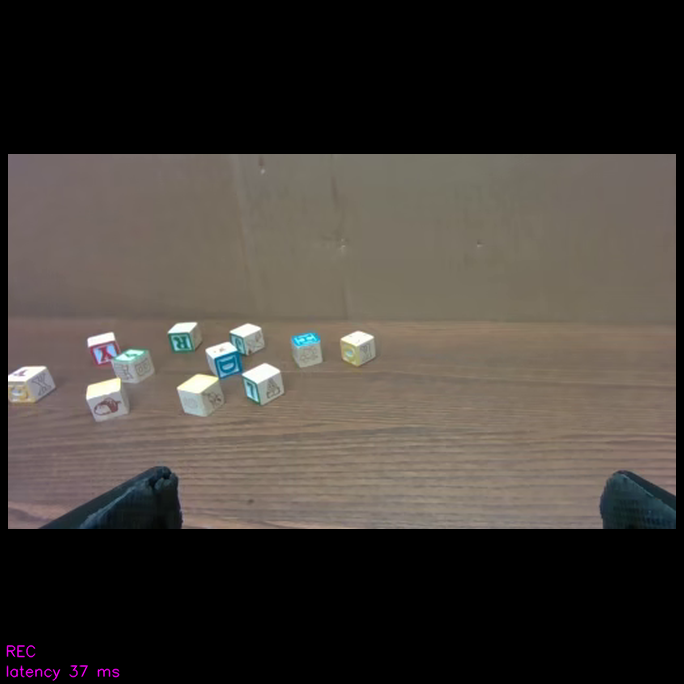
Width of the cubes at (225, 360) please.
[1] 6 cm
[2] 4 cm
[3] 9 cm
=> [2]
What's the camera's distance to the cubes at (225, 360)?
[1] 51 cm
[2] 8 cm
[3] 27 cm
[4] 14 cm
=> [1]
